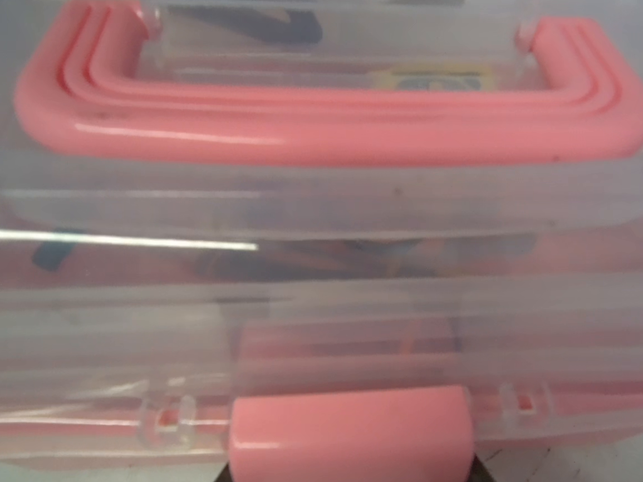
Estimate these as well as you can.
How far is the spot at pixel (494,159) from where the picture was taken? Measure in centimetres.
The depth is 6.4 cm.
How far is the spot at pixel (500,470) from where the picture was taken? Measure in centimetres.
The depth is 14.3 cm.
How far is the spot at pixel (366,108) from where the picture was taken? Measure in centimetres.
The depth is 6.3 cm.
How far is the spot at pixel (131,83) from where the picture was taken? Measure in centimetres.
The depth is 6.8 cm.
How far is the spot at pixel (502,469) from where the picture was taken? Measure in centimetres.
The depth is 14.3 cm.
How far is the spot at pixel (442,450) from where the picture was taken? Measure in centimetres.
The depth is 6.5 cm.
